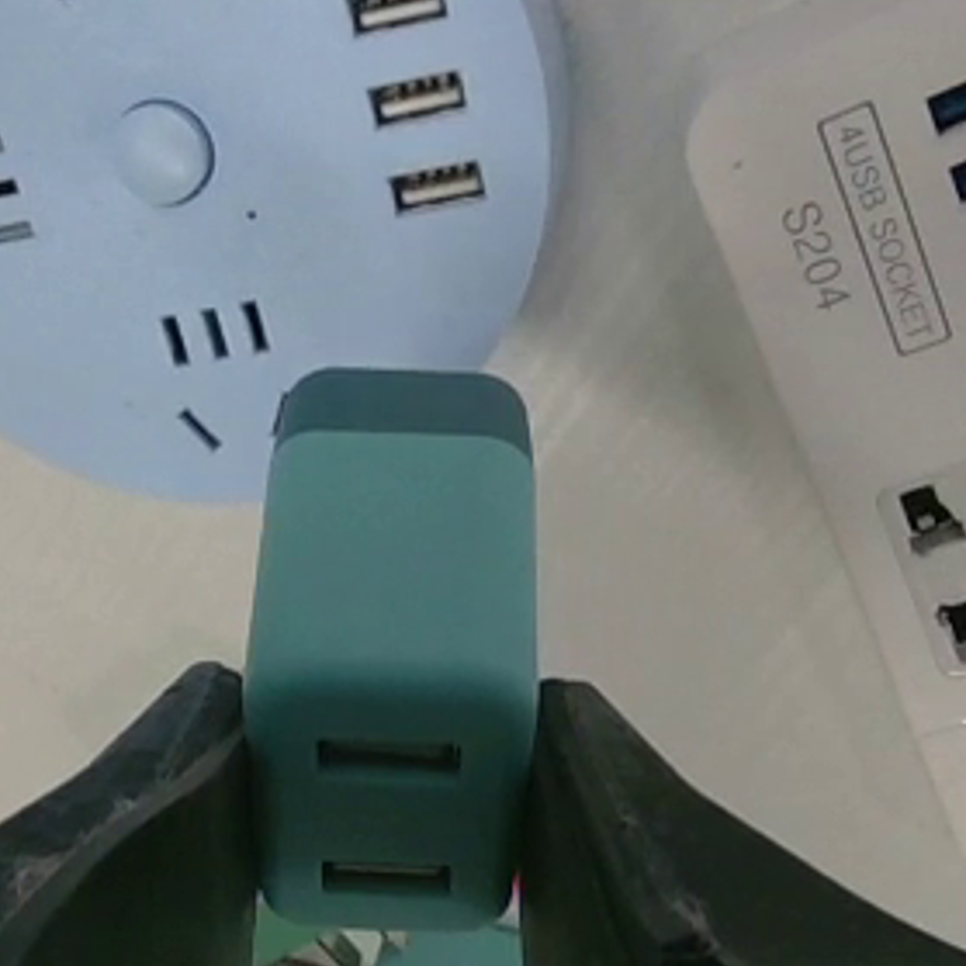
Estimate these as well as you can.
Is the round blue socket block at x=188, y=36 nearer the camera than the teal plug at x=396, y=590, or is it the reverse?
a. the teal plug
b. the round blue socket block
Answer: a
Quick one: is the teal plug at x=396, y=590 under 40 mm wide?
a. Yes
b. No
Answer: a
The teal plug at x=396, y=590: how long?
a. 27 mm
b. 56 mm
c. 39 mm
d. 80 mm
Answer: b
